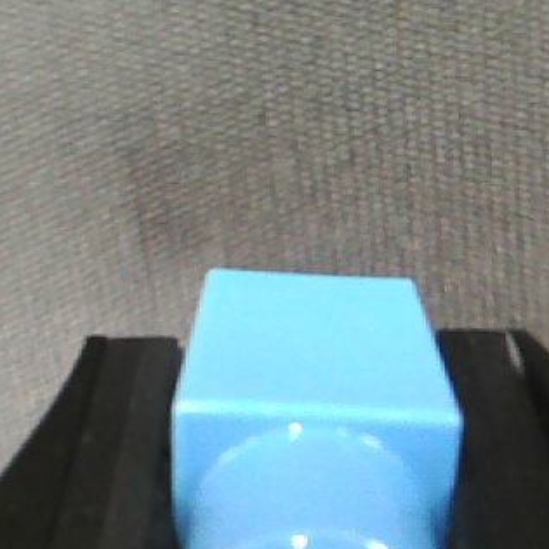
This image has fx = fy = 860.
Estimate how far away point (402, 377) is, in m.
0.09
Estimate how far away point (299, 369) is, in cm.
9.0
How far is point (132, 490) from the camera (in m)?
0.08
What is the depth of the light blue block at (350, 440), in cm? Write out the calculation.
Physical size ≈ 2.8 cm
Endpoints: (172, 440), (459, 440)
Size in the image = 459 − 172 = 287 px
Distance from the camera = focal length × physical size / size in the image = 860 × 2.8 / 287 = 8.4 cm
